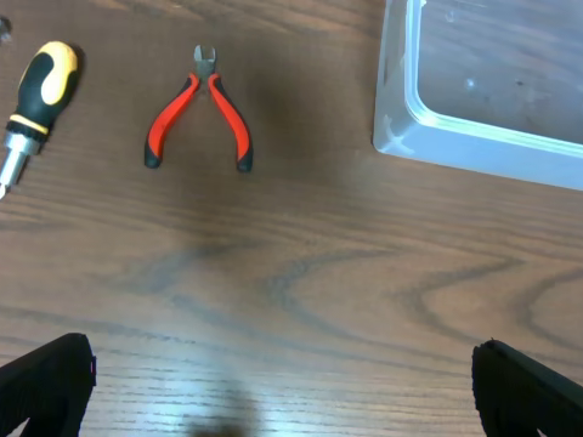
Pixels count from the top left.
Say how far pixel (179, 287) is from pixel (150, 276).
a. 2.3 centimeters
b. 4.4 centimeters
a

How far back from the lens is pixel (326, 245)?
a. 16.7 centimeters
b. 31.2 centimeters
b

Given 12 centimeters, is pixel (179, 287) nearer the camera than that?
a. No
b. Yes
a

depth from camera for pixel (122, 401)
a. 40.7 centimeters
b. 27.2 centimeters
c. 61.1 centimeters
b

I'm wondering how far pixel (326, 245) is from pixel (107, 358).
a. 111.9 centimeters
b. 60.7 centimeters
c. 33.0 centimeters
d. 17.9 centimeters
d

